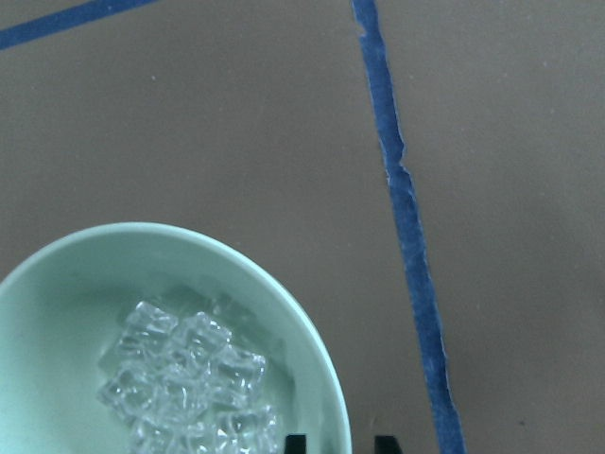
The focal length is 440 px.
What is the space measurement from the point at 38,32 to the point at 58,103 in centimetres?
3.8

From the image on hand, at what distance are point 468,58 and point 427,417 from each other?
14.4cm

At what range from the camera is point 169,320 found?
178 millimetres

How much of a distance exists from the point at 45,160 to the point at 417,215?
17.4cm

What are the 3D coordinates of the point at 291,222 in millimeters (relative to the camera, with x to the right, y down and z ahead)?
(-5, -1, 186)

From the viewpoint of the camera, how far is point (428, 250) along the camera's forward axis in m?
0.175

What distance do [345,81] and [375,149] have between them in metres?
0.032

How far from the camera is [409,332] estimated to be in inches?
6.90

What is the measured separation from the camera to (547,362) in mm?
166

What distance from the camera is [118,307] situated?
17.3 cm

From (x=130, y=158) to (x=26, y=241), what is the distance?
0.066m

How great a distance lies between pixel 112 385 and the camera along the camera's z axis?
17.9 centimetres

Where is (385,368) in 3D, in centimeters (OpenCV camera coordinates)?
(3.3, 5.8, 17.6)

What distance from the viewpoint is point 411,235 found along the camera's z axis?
0.177 metres

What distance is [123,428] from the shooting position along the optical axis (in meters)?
0.178

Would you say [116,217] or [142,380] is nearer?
[142,380]

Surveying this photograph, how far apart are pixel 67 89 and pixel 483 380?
0.224 metres

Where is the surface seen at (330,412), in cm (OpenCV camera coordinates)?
(0.8, 5.9, 13.8)

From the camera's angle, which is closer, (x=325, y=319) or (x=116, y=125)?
(x=325, y=319)

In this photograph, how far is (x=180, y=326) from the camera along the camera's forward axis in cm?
17.8
